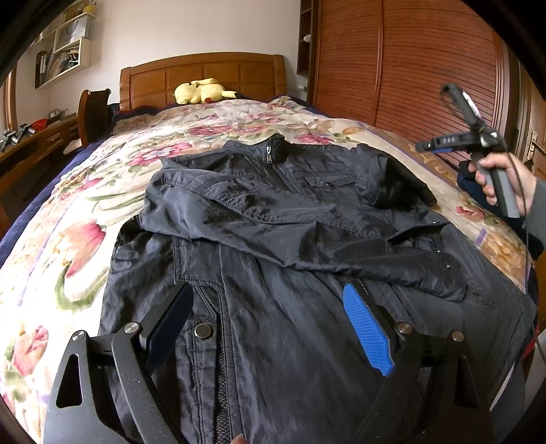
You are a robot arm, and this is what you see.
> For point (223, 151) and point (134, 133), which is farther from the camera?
Point (134, 133).
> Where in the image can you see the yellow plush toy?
(201, 91)
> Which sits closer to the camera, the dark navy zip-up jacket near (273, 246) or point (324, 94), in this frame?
The dark navy zip-up jacket near (273, 246).
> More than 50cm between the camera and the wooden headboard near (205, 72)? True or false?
True.
